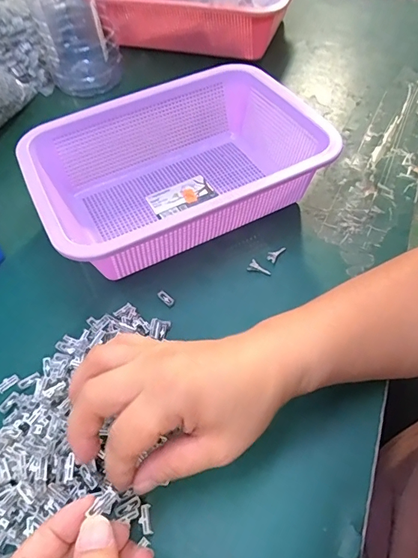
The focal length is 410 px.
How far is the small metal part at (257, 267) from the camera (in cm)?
37.6
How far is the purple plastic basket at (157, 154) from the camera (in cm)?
41.0
